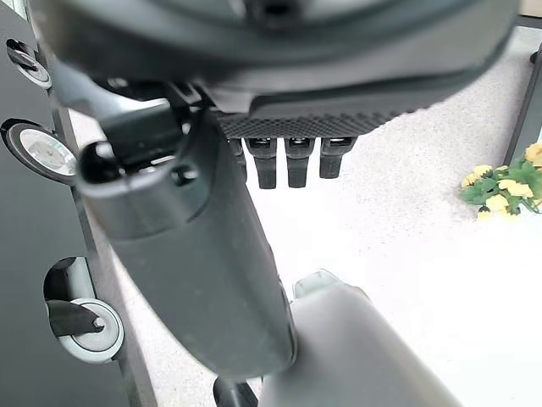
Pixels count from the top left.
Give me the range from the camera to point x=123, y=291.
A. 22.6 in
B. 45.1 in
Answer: A
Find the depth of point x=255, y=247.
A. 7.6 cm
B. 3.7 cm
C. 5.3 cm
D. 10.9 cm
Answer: A
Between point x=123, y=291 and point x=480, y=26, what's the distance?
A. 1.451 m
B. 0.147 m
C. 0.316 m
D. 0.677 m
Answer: D
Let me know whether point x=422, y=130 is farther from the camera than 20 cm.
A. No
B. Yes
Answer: B
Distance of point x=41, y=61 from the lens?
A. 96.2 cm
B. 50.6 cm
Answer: A
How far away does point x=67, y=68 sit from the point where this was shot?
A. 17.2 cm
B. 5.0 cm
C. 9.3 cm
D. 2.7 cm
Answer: B
